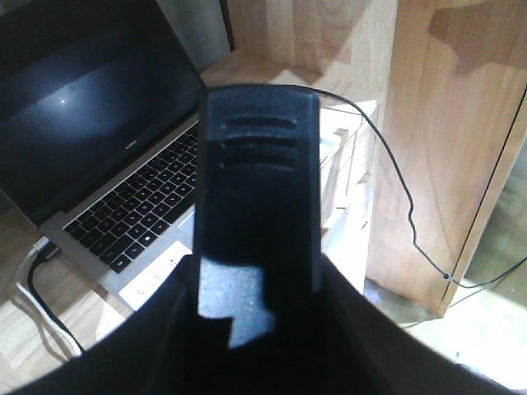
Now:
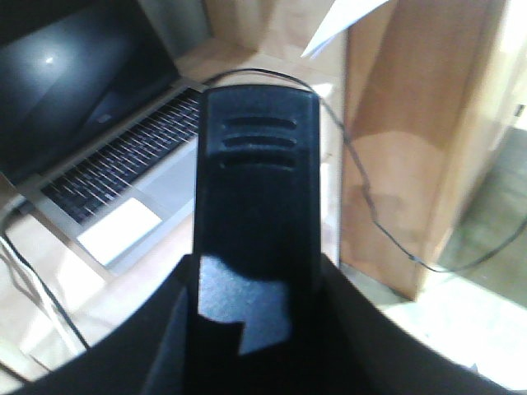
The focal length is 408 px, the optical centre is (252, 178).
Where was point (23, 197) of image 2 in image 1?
[48, 240]
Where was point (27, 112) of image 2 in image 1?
[48, 142]
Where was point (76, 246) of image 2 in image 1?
[115, 299]
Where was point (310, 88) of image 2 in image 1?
[355, 106]
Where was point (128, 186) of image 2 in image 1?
[163, 223]
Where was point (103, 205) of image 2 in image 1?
[139, 247]
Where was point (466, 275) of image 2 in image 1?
[494, 288]
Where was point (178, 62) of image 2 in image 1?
[203, 78]
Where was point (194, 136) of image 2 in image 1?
hidden
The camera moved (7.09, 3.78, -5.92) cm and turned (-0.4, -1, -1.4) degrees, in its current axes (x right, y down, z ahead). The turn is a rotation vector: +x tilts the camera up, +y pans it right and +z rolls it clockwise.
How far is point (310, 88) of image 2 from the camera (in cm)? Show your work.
Match in image 1: (355, 106)
Lens distortion: small
Corrected for the turn = (355, 106) rotated by (0.4, 1, 1.4) degrees = (365, 105)
Parallax in x = 365 - 310 = 55 px
Pixels from centre = 365 - 252 = 113 px
Depth = (focal length × move right - pixels from centre × move ahead) / parallax = (408 × 7.09 - 113 × (-5.92)) / 55 = (2892.72 - (-668.96)) / 55 = 3561.68 / 55 = 64.8 cm
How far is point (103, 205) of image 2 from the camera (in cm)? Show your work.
Match in image 1: (139, 247)
Lens distortion: small
Corrected for the turn = (139, 247) rotated by (0.4, 1, 1.4) degrees = (145, 241)
Parallax in x = 145 - 103 = 42 px
Pixels from centre = 145 - 252 = -107 px
Depth = (focal length × move right - pixels from centre × move ahead) / parallax = (408 × 7.09 - (-107) × (-5.92)) / 42 = (2892.72 - 633.44) / 42 = 2259.28 / 42 = 53.8 cm
